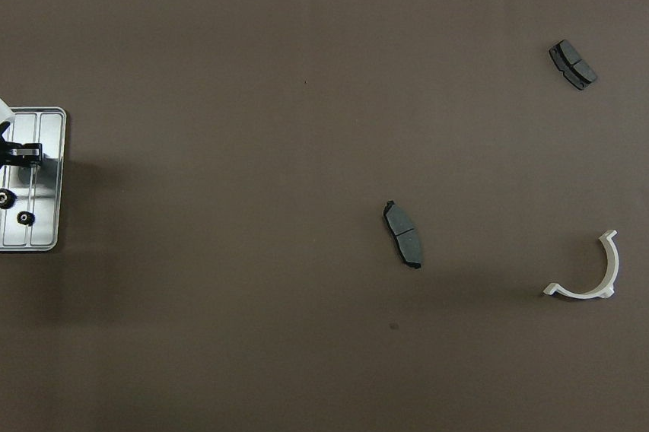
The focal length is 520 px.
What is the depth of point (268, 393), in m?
0.831
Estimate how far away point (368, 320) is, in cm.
85.1
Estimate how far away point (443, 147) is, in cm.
89.2
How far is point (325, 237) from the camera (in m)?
0.863
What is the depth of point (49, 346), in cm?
82.6
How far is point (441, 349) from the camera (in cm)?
84.8
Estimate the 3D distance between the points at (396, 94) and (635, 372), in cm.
59.8
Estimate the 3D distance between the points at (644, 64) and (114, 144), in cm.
93.2
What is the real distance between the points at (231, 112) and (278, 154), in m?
0.108
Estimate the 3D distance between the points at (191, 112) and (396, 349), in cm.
52.3
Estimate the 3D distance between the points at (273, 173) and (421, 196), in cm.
25.4
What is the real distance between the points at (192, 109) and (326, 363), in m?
0.478
